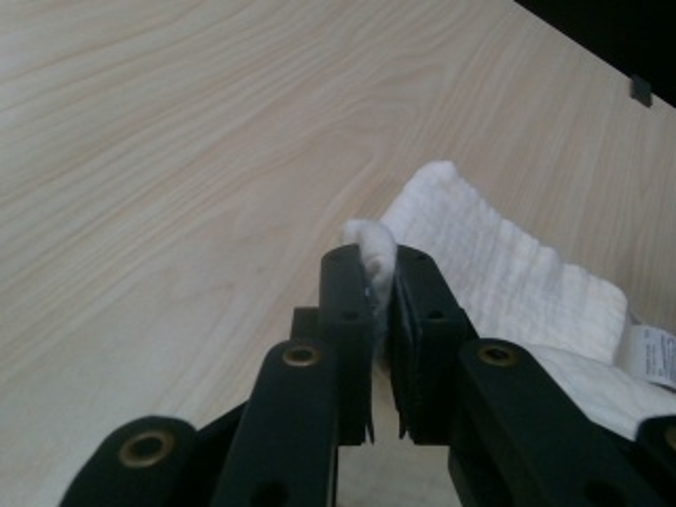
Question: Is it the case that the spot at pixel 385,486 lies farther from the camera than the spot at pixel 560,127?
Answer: Nope

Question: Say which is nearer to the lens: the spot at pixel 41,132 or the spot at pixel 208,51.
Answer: Looks like the spot at pixel 41,132.

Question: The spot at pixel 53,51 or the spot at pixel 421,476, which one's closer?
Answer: I'd say the spot at pixel 421,476.

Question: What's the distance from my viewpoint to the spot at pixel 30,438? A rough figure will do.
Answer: It's 0.13 metres away.

